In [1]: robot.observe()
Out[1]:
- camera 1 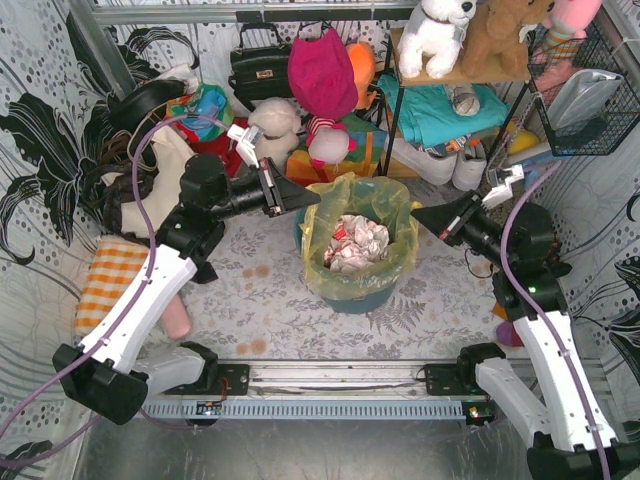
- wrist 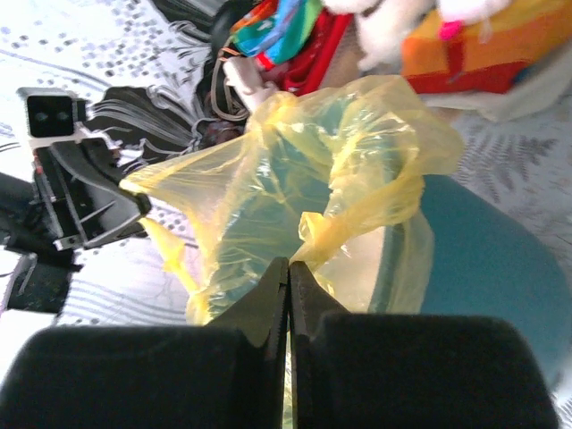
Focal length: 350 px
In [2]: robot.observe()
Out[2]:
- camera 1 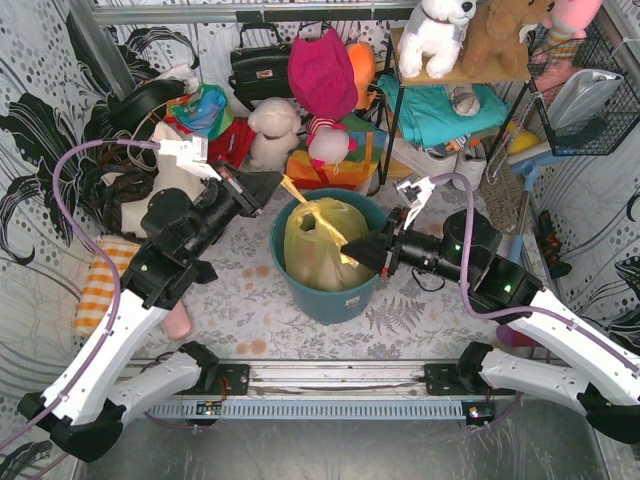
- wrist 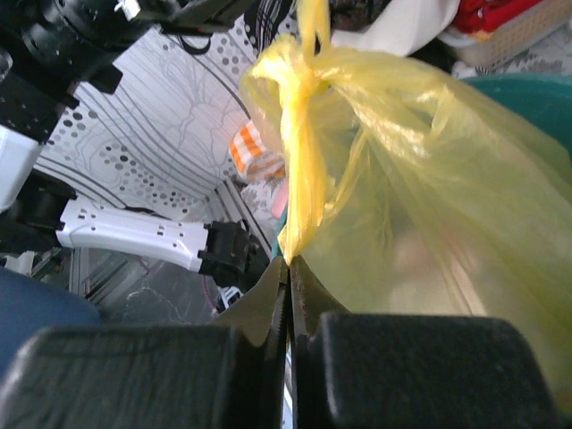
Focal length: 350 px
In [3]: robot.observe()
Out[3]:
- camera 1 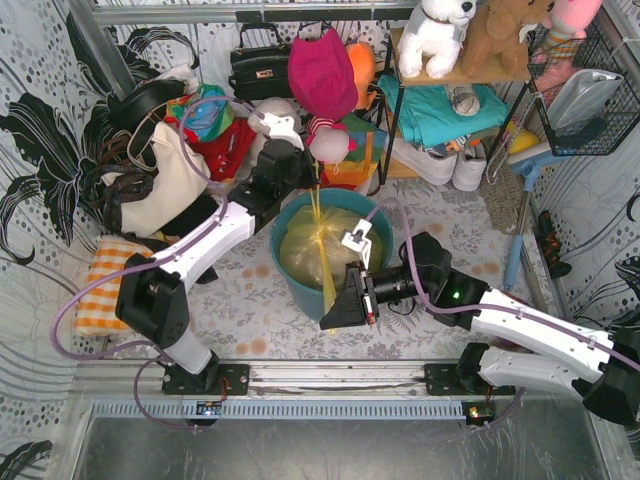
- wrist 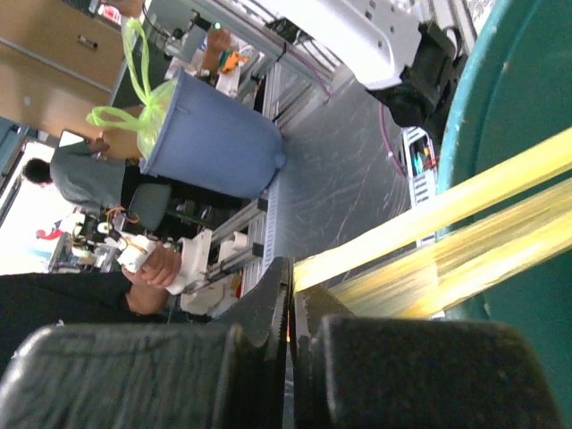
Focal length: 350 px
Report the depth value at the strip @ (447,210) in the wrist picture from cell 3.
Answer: Looks like 9.0 cm.
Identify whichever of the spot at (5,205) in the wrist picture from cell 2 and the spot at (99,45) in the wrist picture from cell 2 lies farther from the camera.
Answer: The more distant is the spot at (5,205) in the wrist picture from cell 2.
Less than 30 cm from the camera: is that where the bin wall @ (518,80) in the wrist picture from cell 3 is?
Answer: Yes.
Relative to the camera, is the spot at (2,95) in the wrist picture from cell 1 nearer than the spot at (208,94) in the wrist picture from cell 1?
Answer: Yes.
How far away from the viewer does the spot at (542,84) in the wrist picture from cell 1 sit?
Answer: It's about 37.5 cm away.
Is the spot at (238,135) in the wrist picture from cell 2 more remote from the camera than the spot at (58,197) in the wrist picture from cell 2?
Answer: Yes.
